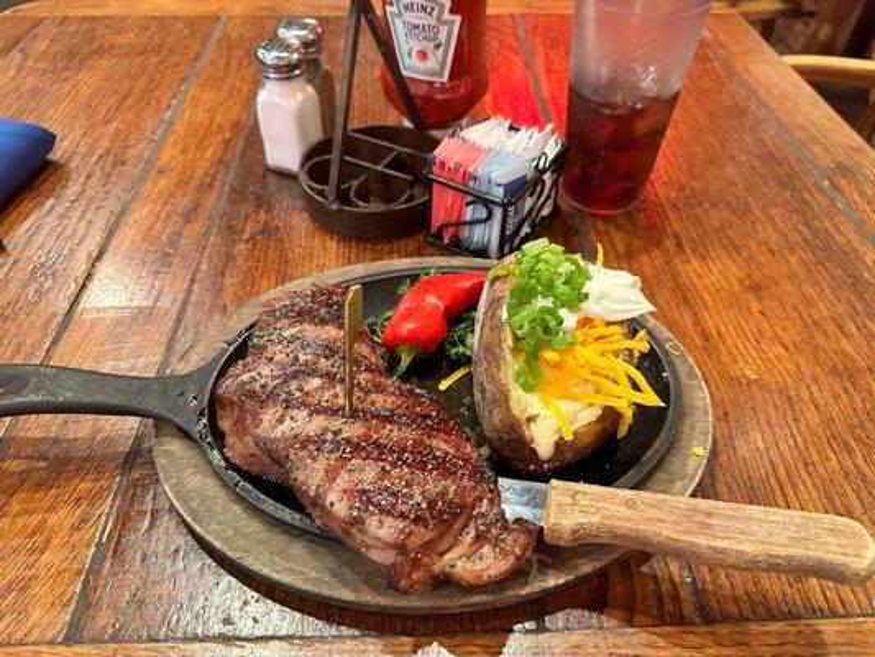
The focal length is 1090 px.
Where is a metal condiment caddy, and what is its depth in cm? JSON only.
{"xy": [526, 194], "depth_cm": 70.0}
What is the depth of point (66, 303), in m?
0.692
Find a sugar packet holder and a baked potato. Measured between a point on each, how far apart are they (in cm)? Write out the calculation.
Sugar packet holder: pixel (494, 206), depth ≈ 68.8 cm
Baked potato: pixel (521, 408), depth ≈ 55.7 cm
Offset in the image plane ≈ 11.8 cm
Depth offset = 68.8 − 55.7 = 13.1 cm
Distance = √(offset in the image plane² + depth offset²) = √(11.8² + 13.1²) = 17.6 cm
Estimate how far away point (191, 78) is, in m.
0.938
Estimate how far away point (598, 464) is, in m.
0.568
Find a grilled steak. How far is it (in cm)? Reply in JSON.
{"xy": [365, 452], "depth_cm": 52.1}
